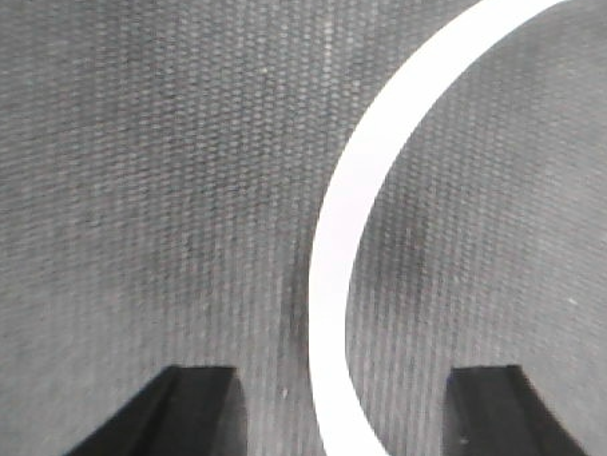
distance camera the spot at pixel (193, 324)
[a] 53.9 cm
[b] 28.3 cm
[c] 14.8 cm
c
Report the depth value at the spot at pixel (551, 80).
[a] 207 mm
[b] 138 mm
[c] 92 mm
b
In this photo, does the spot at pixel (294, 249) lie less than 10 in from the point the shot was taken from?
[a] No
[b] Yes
b
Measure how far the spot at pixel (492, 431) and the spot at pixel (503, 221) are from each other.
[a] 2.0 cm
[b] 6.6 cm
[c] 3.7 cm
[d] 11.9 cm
b
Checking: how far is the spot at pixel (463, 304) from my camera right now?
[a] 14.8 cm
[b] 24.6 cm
a
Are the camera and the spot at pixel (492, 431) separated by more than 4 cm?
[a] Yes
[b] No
a
